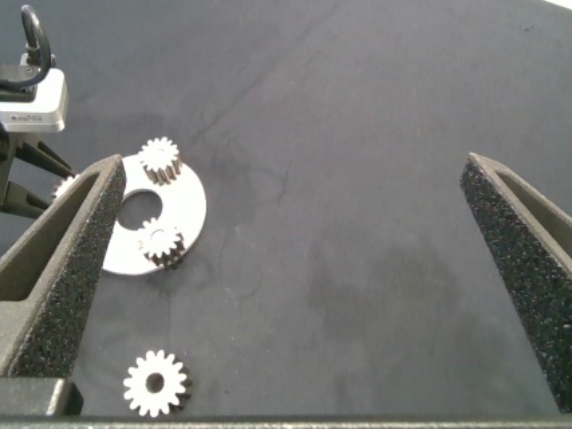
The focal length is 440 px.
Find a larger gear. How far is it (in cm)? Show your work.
Position in the image: (157, 382)
Opposite edges: (125, 393), (186, 373)
Apparent size = √((186 - 125)² + (393 - 373)²) = 64 px
True size ≈ 5.2 cm
Distance from the camera = focal length · true size / apparent size = 440 · 5.2 / 64 = 35.8 cm
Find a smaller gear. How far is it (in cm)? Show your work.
Position in the image: (160, 160)
Opposite edges: (151, 139), (171, 180)
Apparent size = √((171 - 151)² + (180 - 139)²) = 46 px
True size ≈ 4.6 cm
Distance from the camera = focal length · true size / apparent size = 440 · 4.6 / 46 = 44.0 cm
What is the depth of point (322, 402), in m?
0.36
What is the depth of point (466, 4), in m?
0.58
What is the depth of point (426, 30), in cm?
56.5
